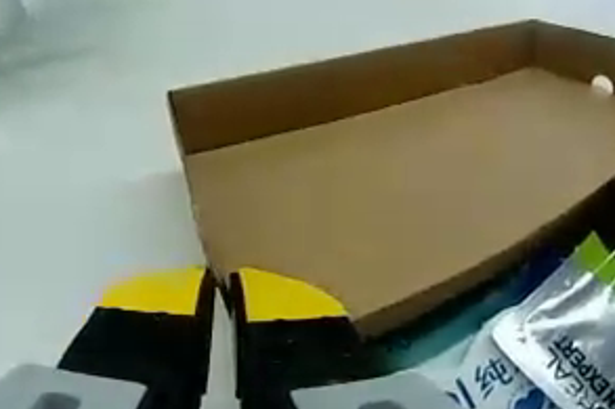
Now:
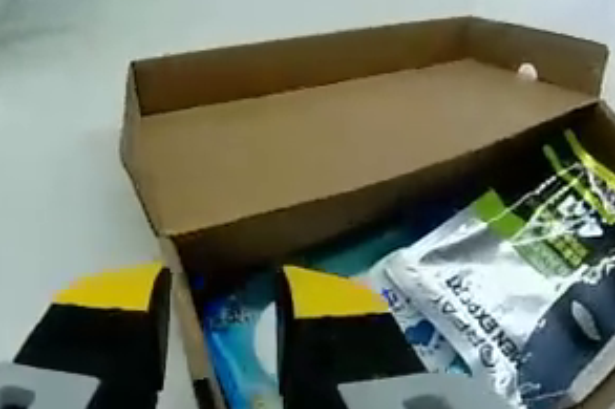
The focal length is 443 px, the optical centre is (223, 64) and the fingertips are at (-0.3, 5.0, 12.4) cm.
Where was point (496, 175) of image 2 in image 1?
[596, 216]
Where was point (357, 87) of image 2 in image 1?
[422, 108]
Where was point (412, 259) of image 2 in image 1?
[520, 322]
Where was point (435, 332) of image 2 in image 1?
[546, 400]
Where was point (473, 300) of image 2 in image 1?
[584, 362]
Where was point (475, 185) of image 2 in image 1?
[577, 231]
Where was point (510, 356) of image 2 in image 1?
out of view
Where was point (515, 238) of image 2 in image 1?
out of view
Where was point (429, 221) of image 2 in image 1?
[534, 276]
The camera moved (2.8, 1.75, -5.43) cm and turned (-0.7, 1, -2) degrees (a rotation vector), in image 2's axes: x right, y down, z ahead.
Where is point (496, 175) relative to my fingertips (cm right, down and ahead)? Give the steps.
Match in image 1: (596, 216)
Lens distortion: too large to triangulate
Estimated depth ≈ 21.9 cm
Right of the camera ≈ 16.0 cm
Down from the camera ≈ 6.5 cm
From the fingertips = (right, down, depth) - fingertips = (16.0, 6.5, 21.9) - (-0.3, 5.0, 12.4) = (16.3, 1.5, 9.5) cm
Would the fingertips close on that exact spot? no
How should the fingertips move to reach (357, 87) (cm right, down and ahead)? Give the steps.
Match in image 1: (422, 108)
Lens distortion: too large to triangulate
Estimated depth ≈ 32.8 cm
Right of the camera ≈ 10.2 cm
Down from the camera ≈ 1.7 cm
From the fingertips = (right, down, depth) - fingertips = (10.2, 1.7, 32.8) - (-0.3, 5.0, 12.4) = (10.5, -3.3, 20.4) cm
Would the fingertips close on that exact spot? no
